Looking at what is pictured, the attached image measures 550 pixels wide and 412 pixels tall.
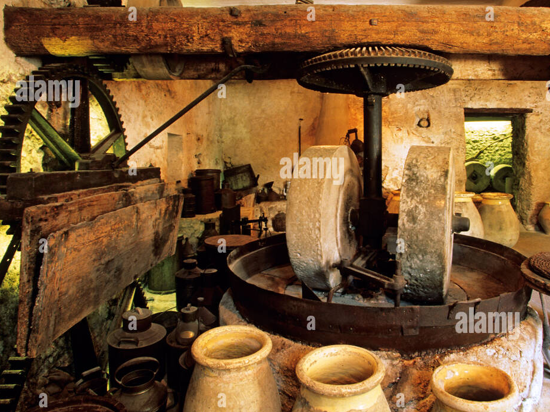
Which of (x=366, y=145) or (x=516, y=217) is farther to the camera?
(x=516, y=217)

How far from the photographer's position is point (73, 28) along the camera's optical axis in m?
2.89

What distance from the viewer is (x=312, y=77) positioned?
2.92 metres

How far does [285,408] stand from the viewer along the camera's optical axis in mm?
2090

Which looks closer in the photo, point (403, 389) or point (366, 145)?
point (403, 389)

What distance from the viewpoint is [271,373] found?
69.3 inches

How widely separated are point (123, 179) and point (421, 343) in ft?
8.71

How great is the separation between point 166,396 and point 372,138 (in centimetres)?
225

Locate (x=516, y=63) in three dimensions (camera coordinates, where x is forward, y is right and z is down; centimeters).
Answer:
(312, 220, -130)

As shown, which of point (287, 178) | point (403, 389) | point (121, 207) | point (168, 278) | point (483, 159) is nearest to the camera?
point (403, 389)

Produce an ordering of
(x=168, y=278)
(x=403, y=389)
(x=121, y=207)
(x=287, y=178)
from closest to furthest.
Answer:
(x=403, y=389) < (x=121, y=207) < (x=168, y=278) < (x=287, y=178)

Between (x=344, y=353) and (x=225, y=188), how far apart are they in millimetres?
5035

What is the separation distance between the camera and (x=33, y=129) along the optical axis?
317 centimetres

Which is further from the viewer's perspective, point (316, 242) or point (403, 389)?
point (316, 242)

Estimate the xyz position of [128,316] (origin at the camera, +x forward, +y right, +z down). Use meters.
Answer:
(2.72, -1.00, 0.77)

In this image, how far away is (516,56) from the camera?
3.13m

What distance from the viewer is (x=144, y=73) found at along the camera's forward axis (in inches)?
127

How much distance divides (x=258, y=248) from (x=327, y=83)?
1653 millimetres

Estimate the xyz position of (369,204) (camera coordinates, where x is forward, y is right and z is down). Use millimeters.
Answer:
(2768, 729, -14)

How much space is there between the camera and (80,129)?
3.44 metres

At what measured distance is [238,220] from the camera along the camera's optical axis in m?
6.21

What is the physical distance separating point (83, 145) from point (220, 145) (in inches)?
244

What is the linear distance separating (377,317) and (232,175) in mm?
6628
